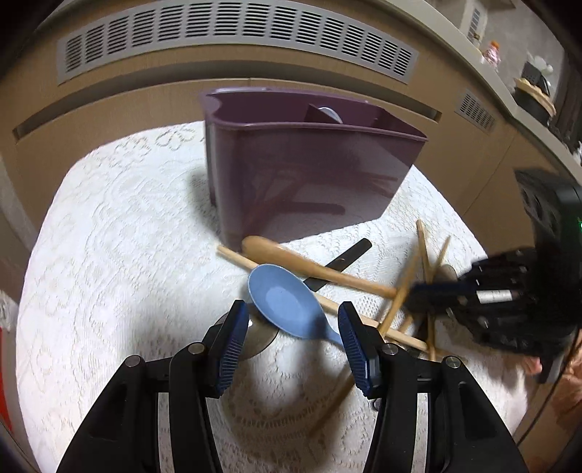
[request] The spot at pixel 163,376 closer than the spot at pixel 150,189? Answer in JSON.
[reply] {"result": true}
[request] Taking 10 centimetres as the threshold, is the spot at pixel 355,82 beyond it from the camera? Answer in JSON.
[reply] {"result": true}
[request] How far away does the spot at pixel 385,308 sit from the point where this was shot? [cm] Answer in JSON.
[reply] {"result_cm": 16.6}
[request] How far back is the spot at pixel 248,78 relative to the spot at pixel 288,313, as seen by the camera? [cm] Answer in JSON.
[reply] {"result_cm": 11.1}
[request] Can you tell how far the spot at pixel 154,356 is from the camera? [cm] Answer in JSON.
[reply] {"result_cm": 11.1}
